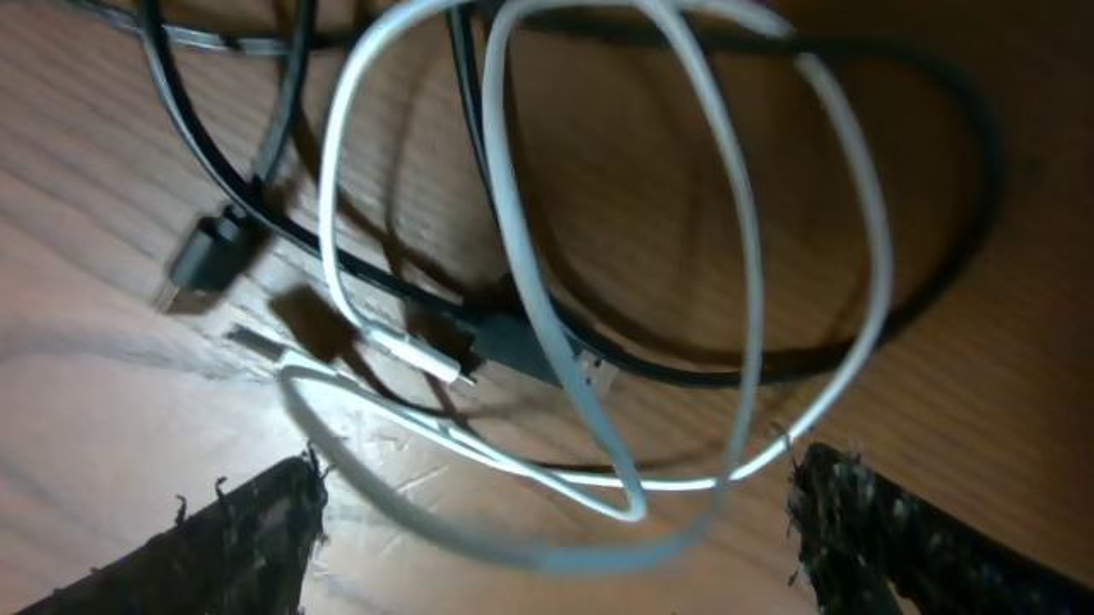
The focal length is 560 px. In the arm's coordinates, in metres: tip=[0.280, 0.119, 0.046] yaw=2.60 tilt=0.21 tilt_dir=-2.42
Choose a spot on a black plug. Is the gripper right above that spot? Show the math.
Black plug: pixel (217, 250)
Going straight down, the gripper lands at: (528, 382)
Gap right in the image ≈ -0.078 m
Gap up in the image ≈ 0.037 m
Image right, in the arm's axes = (cos(yaw), sin(yaw)) = (cos(2.60), sin(2.60)) = (-0.857, 0.516)
Image up, in the arm's axes = (-sin(yaw), cos(yaw)) = (-0.516, -0.857)
Move = gap right * image right + gap up * image up = -0.078 * (-0.857, 0.516) + 0.037 * (-0.516, -0.857) = (0.048, -0.072) m
Goal = tip + move = (0.280, 0.119) + (0.048, -0.072) = (0.328, 0.047) m
Distance to move = sqrt(0.048^2 + (-0.072)^2) = 0.087 m
Lined up (within 0.02 m)? 0.087 >= 0.02, so no
